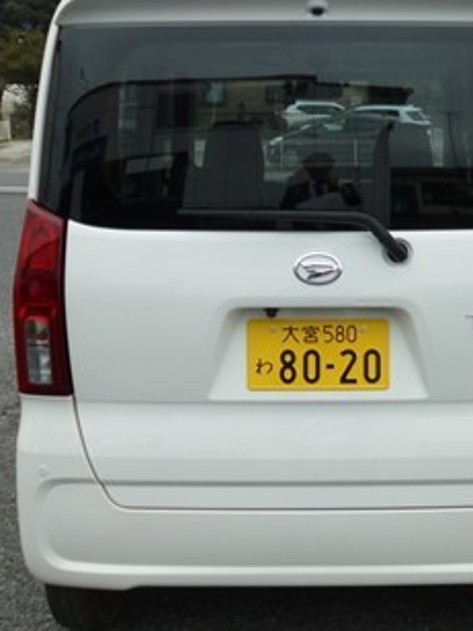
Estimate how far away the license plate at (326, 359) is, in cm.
211.3
